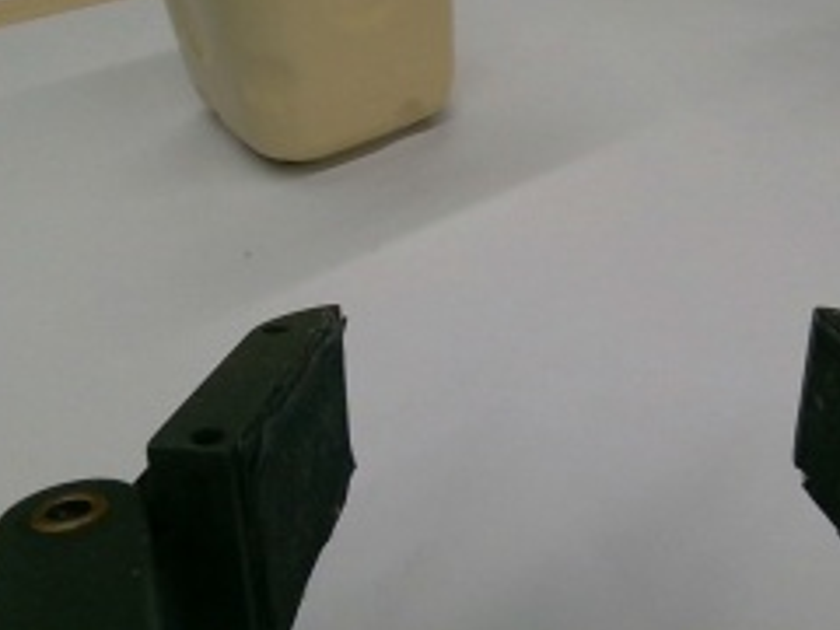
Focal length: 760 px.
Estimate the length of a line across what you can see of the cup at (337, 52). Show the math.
Physical size ≈ 9.3 cm
Edge pixels: (183, 52), (453, 52)
Apparent size = 453 - 183 = 270 px
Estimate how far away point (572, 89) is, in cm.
31.1
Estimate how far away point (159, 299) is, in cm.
22.0
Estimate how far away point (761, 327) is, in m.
0.215
